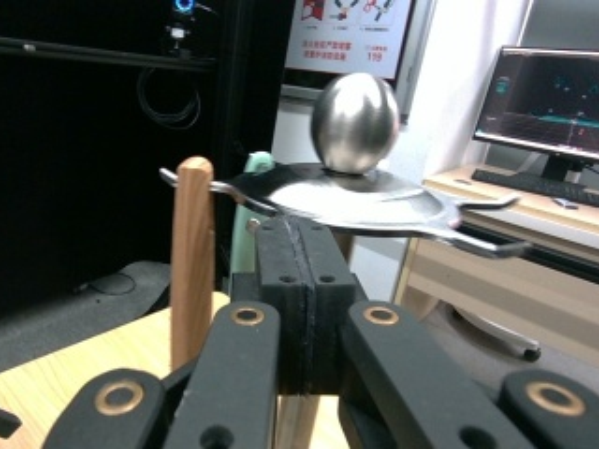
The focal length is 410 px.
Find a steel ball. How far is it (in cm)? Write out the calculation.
Position in the image: (356, 111)
Endpoints: (355, 73), (355, 174)
Span in pixels = 174 - 73 = 101 px
True span ~ 3.5 cm
Distance from the camera = focal length * true span / span in pixels = 410 * 3.5 / 101 = 14.2 cm
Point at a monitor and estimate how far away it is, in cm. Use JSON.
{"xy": [573, 100], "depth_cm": 140.5}
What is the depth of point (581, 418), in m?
0.048
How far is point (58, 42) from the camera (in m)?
1.235
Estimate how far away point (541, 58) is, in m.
1.444
